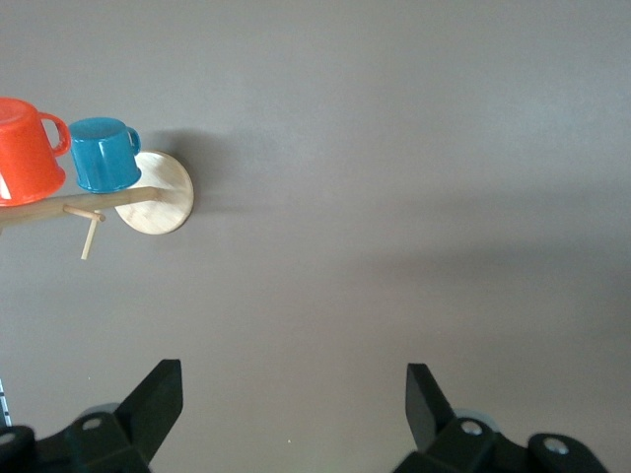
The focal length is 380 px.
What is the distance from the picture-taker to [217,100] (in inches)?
22.39

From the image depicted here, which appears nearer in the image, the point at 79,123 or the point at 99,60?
the point at 79,123

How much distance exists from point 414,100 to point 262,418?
1.905 feet

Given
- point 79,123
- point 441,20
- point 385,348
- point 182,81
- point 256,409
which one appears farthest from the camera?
point 256,409

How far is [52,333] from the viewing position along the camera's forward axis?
0.67 meters

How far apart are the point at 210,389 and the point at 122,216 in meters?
0.33

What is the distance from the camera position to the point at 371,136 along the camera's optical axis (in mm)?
561

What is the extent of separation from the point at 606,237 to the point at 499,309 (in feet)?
0.61

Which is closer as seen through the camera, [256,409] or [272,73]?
[272,73]

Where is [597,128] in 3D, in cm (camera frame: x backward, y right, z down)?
(-53.4, 39.4, -15.8)

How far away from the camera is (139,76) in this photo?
0.57 m

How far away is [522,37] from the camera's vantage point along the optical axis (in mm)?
519

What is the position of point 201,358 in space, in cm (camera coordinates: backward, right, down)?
(-65.7, -20.2, 20.3)

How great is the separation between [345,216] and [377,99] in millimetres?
177

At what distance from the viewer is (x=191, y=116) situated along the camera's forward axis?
0.58 meters

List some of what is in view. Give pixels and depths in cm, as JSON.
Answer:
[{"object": "orange mug", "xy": [26, 148], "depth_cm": 32.3}]

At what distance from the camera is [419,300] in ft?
1.98

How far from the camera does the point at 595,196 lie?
552mm
